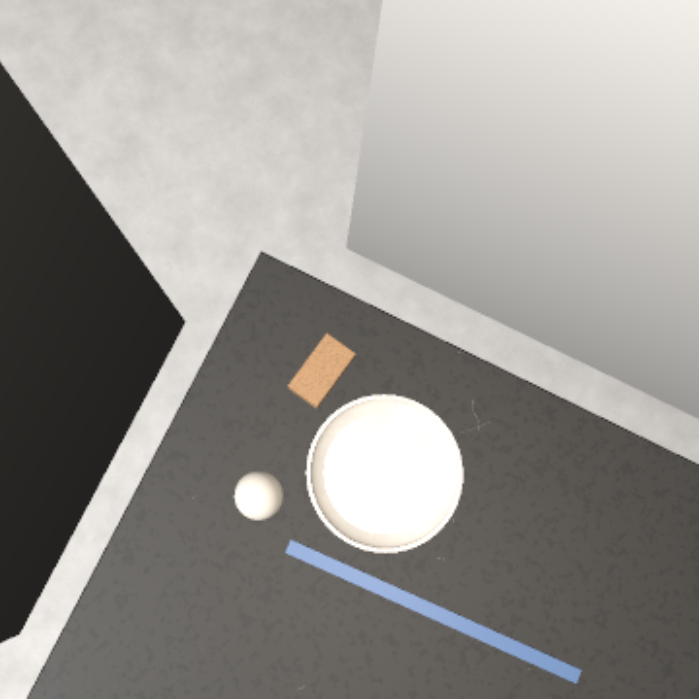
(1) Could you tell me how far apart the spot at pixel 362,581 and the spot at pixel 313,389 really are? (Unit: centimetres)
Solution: 17.4 centimeters
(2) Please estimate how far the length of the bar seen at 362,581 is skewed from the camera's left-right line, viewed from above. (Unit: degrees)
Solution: 23 degrees
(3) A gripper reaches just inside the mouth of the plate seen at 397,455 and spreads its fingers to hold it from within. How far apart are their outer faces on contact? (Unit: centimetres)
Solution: 13.3 centimeters
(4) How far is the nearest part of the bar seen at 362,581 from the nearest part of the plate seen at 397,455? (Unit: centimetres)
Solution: 1.8 centimeters
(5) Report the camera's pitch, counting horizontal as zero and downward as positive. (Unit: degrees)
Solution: 81 degrees
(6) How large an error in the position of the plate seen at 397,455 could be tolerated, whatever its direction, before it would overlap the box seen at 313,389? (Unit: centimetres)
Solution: 1.3 centimeters
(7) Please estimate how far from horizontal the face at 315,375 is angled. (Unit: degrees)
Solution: 0 degrees
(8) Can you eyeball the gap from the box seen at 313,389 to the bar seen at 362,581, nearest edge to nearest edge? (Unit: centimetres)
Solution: 11.9 centimeters
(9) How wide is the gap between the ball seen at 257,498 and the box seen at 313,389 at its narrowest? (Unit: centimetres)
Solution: 7.2 centimeters
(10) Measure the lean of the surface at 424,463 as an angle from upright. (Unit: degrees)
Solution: 90 degrees
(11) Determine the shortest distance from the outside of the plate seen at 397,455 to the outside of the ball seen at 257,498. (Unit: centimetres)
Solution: 2.3 centimeters
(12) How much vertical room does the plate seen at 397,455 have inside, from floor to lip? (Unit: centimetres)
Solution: 0.9 centimeters
